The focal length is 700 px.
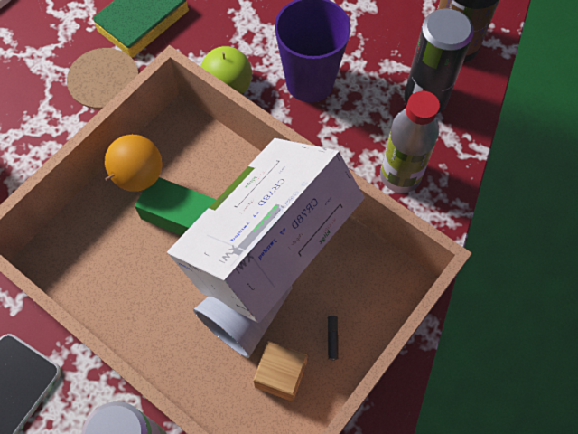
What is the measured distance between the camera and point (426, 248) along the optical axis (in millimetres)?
714

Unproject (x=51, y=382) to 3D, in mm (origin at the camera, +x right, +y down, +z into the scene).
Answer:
(-238, 165, 699)

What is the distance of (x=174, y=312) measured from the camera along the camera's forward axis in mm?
733

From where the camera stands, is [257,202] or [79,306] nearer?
[257,202]

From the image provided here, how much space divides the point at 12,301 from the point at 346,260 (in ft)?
1.178

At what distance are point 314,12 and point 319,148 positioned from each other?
0.205 meters

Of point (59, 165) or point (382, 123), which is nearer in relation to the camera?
point (59, 165)

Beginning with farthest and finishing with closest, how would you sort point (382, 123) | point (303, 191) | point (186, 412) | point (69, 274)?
point (382, 123)
point (69, 274)
point (186, 412)
point (303, 191)

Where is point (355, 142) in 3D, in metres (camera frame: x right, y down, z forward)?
(0.078, -0.087, 0.819)

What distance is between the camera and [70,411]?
2.281 feet

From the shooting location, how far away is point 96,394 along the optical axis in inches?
27.64

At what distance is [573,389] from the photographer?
157.1 cm

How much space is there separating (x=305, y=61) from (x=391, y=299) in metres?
0.270

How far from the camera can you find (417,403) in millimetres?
699

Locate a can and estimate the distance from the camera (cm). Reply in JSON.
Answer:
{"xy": [440, 54], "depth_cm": 72.3}

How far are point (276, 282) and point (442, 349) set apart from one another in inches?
41.98

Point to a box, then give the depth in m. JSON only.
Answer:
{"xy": [268, 226], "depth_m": 0.619}

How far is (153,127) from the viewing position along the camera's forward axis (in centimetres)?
82.3

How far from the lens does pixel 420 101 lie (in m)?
0.669
